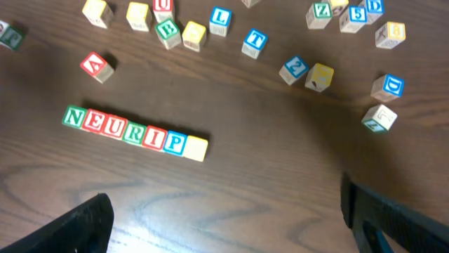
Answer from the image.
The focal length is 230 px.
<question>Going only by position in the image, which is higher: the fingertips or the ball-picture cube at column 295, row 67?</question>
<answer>the ball-picture cube at column 295, row 67</answer>
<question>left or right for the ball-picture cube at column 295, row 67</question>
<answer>right</answer>
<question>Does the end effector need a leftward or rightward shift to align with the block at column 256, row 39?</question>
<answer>right</answer>
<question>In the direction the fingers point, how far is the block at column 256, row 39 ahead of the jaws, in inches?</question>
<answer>12.3</answer>
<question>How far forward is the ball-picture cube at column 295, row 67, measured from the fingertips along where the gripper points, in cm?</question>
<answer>29.0</answer>
